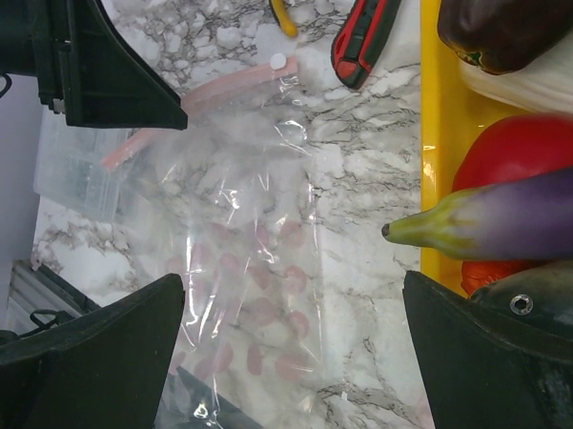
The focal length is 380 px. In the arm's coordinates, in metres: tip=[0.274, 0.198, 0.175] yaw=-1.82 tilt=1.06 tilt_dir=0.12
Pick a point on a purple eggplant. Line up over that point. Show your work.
Purple eggplant: pixel (549, 214)
Where the gripper would land: (416, 269)
Offset right in the image ≈ 0.087 m
Offset up in the image ≈ 0.024 m
Image right, in the arm's axes = (cos(yaw), sin(yaw)) = (cos(-1.82), sin(-1.82)) = (-0.247, -0.969)
Image up, in the arm's axes = (-sin(yaw), cos(yaw)) = (0.969, -0.247)
Move = offset right * image right + offset up * image up = 0.087 * (-0.247, -0.969) + 0.024 * (0.969, -0.247) = (0.002, -0.090) m
Goal = tip + move = (0.274, 0.198) + (0.002, -0.090) = (0.276, 0.108) m
Distance to move = sqrt(0.002^2 + (-0.090)^2) = 0.090 m
Already lined up (within 0.02 m)? 0.090 >= 0.02, so no
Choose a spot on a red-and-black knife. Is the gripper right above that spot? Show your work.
Red-and-black knife: pixel (358, 43)
Where the gripper would land: (416, 269)
Offset right in the image ≈ -0.030 m
Offset up in the image ≈ 0.176 m
Image right, in the arm's axes = (cos(yaw), sin(yaw)) = (cos(-1.82), sin(-1.82)) = (-0.247, -0.969)
Image up, in the arm's axes = (-sin(yaw), cos(yaw)) = (0.969, -0.247)
Move = offset right * image right + offset up * image up = -0.030 * (-0.247, -0.969) + 0.176 * (0.969, -0.247) = (0.178, -0.014) m
Goal = tip + move = (0.274, 0.198) + (0.178, -0.014) = (0.452, 0.184) m
Distance to move = sqrt(0.178^2 + (-0.014)^2) = 0.179 m
Lined up (within 0.02 m)? 0.179 >= 0.02, so no
